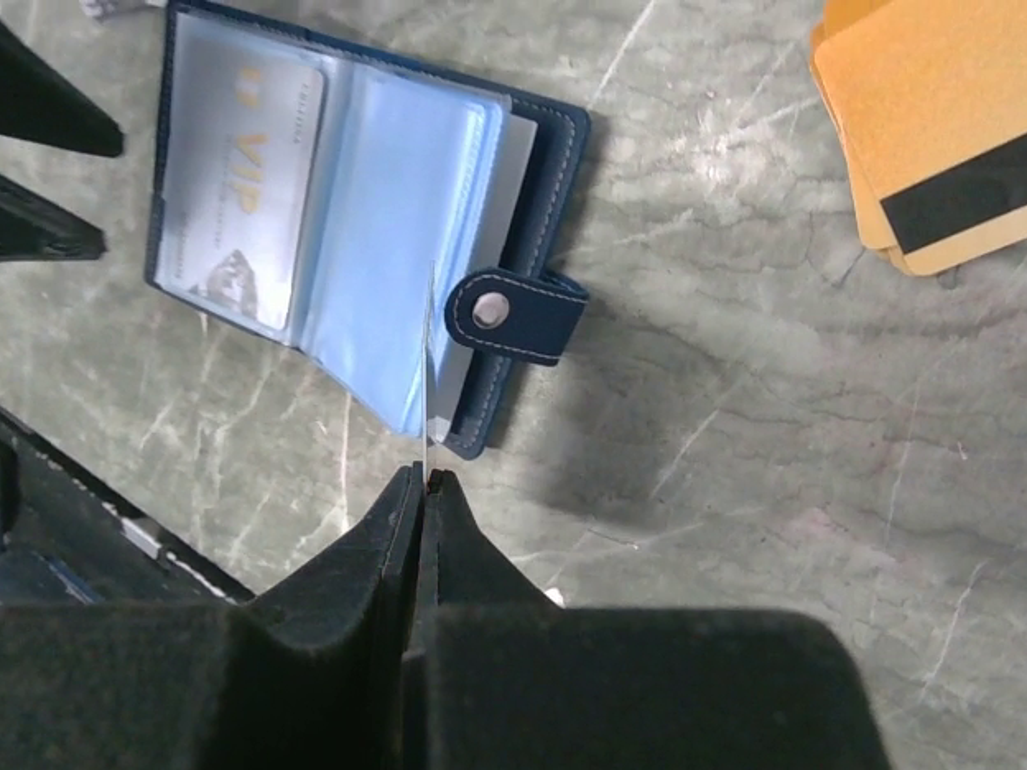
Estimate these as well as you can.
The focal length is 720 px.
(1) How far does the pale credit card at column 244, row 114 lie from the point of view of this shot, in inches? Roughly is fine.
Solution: 9 in
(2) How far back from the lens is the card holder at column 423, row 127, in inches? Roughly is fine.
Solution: 8 in
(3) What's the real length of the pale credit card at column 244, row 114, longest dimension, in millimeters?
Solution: 88 mm
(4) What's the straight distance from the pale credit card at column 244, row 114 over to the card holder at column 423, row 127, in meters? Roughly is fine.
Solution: 0.07 m
